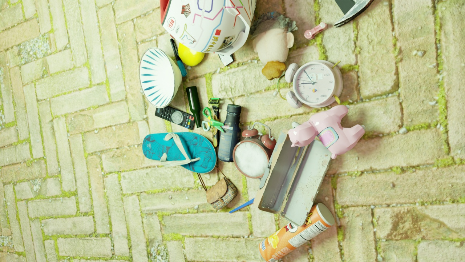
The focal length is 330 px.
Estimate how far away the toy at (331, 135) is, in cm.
77.6
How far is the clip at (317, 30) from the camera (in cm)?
81.5
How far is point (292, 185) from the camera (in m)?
0.778
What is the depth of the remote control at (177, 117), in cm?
103.8
